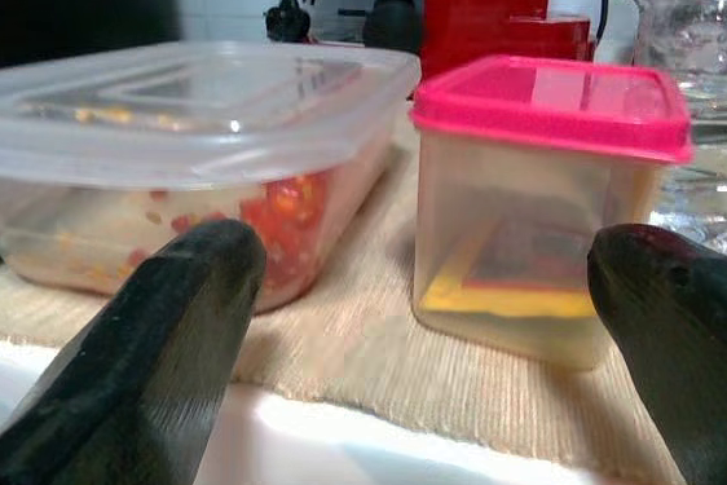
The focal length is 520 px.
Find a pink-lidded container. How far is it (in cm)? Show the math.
Position in the image: (545, 153)
Endpoints: (419, 202), (643, 220)
Apparent span = sqrt((643 - 419)^2 + (220 - 202)^2) = 225 px
Physical span: about 5.2 cm
Distance from the camera = focal length * physical span / apparent span = 520 * 5.2 / 225 = 12.0 cm
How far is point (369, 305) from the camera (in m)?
0.163
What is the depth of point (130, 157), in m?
0.123
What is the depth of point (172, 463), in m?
0.064
